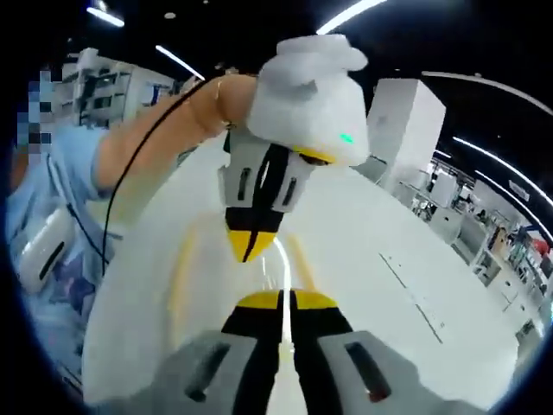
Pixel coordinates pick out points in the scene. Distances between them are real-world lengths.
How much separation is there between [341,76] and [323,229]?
1.312 ft

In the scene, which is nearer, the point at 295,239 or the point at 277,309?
the point at 277,309

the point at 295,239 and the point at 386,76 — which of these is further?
the point at 386,76

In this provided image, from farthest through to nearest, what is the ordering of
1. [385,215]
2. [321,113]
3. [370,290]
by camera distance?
[385,215] > [370,290] > [321,113]

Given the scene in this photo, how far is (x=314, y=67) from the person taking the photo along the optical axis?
72 millimetres

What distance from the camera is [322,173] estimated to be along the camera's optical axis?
3.237 ft

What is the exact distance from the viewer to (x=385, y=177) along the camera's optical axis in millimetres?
2566

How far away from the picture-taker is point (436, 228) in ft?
5.45

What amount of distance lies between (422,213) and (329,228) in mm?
3886

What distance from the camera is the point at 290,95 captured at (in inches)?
3.24

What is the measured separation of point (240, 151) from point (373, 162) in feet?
6.30

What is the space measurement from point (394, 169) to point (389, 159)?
18.9 centimetres

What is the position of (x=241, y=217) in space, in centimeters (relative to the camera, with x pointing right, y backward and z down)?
(-3.8, -14.8, 0.6)

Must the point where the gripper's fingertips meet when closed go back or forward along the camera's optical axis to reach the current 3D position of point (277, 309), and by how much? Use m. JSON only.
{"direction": "back", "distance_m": 0.045}

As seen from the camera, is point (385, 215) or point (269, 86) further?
point (385, 215)

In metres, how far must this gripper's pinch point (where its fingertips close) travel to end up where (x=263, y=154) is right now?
0.10

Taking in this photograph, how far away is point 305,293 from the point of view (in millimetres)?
100

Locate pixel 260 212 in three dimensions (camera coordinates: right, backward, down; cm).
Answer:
(-2.3, -15.6, 0.2)

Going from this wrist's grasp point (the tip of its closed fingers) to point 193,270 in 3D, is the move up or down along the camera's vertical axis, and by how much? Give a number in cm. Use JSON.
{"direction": "down", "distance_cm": 3.5}

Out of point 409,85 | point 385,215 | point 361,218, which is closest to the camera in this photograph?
point 361,218

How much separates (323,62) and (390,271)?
43.4 cm

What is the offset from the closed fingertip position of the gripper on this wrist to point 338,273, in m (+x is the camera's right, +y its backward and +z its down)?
(0.087, -0.196, 0.066)

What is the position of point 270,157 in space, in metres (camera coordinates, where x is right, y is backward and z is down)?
(-0.014, -0.143, -0.042)

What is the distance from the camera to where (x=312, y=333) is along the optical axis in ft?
0.20

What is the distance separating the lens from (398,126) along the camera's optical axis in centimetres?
233.0

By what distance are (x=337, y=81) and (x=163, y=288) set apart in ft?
0.94

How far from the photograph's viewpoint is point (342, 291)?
0.928ft
